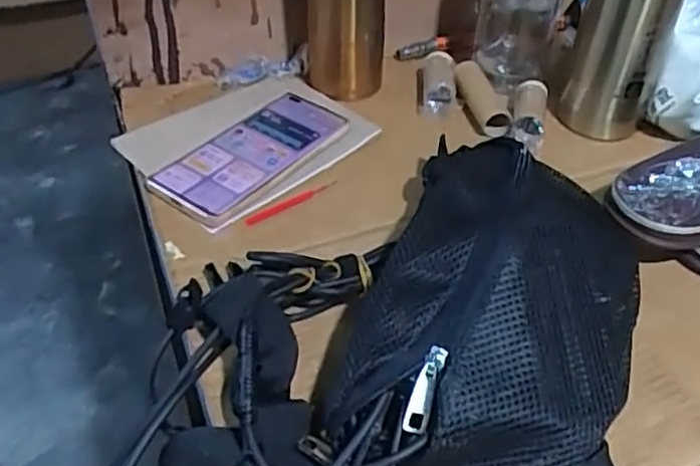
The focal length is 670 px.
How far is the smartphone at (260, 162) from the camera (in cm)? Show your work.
Edges: (175, 203), (328, 109)
True size across the line of sight: about 14.7 cm
Size in pixels = sqrt((328 - 175)^2 + (203 - 109)^2) = 180 px
Depth = focal length * true size / size in pixels = 670 * 14.7 / 180 = 54.7 cm
